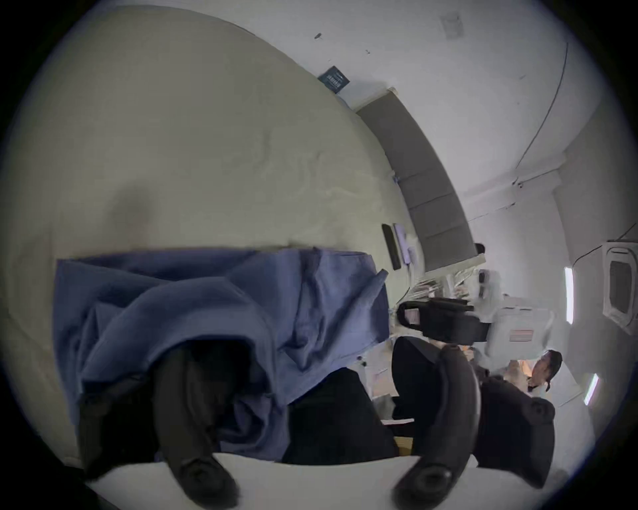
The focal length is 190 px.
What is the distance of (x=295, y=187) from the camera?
26.8cm

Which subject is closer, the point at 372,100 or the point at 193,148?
the point at 193,148

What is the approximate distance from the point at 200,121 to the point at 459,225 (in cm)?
101.3

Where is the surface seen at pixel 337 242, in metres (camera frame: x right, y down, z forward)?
(0.031, -0.023, 0.320)

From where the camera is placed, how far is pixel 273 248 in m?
0.208

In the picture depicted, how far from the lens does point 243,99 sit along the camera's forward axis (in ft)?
0.727

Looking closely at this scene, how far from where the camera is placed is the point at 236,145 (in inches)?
7.70

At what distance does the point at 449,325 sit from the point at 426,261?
2.502 feet

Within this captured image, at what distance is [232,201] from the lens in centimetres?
17.8

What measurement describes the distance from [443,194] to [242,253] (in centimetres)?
97.6

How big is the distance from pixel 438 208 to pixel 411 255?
1.018ft

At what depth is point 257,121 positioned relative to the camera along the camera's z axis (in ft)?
0.773

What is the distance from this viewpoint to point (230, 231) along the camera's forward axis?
169mm

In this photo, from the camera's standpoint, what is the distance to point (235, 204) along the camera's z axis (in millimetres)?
180

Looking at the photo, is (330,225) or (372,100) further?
(372,100)

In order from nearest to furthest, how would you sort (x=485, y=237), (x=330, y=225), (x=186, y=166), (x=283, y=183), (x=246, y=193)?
(x=186, y=166) < (x=246, y=193) < (x=283, y=183) < (x=330, y=225) < (x=485, y=237)

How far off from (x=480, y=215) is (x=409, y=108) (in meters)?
4.596

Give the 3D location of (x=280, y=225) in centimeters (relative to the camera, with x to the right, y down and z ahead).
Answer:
(-4.7, -3.7, 22.6)

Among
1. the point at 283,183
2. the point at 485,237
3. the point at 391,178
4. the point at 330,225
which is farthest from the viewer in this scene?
the point at 485,237

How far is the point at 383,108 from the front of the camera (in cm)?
91.9

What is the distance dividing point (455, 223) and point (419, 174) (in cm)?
31.4

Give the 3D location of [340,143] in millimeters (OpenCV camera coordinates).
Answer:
(64, -336, 496)

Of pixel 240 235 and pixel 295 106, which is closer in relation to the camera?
pixel 240 235
